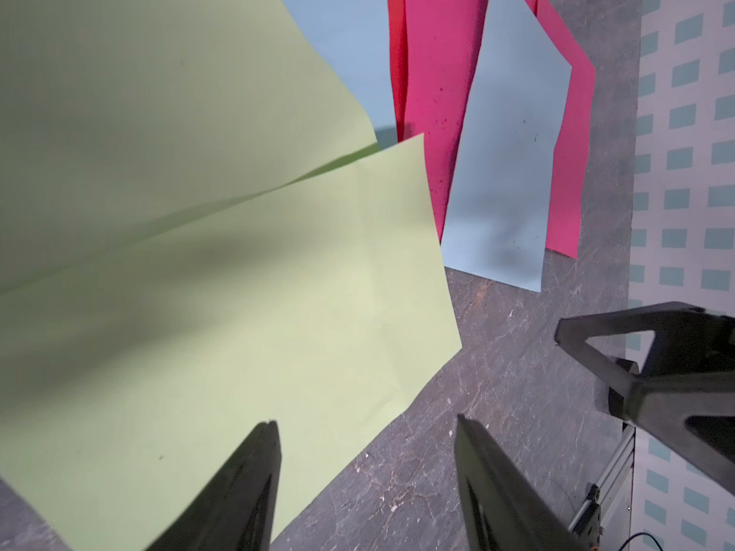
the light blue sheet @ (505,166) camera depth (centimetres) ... 25.4
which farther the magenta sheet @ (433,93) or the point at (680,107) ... point at (680,107)
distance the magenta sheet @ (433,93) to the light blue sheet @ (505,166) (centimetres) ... 9.6
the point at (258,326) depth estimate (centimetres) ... 14.0
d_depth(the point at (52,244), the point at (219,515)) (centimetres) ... 3.5
